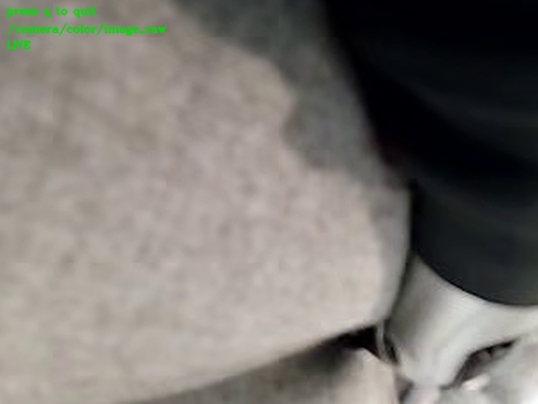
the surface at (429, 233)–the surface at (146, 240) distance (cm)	3.9
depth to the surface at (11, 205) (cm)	6.0
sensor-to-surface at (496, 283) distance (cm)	7.4
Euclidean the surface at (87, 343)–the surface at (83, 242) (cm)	1.4
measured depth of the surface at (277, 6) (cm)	6.5
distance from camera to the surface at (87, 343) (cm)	6.7
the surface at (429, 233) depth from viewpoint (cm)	7.5
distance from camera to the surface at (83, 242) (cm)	6.3
